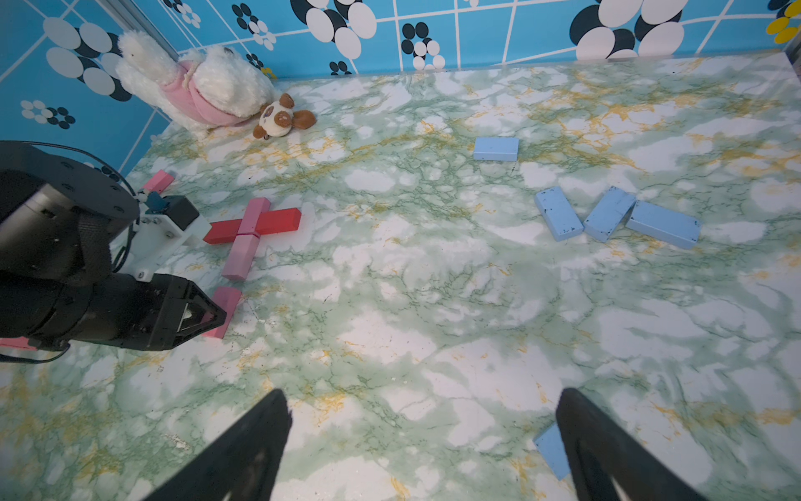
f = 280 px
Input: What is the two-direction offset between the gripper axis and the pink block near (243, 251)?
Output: 9.8 inches to the left, 3.8 inches down
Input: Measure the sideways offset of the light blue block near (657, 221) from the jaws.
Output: 10.1 inches to the right
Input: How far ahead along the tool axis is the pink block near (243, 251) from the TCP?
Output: Approx. 11.3 inches
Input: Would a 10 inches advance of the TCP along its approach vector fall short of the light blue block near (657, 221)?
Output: No
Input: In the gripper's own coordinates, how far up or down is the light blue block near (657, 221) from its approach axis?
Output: 1.0 inches down
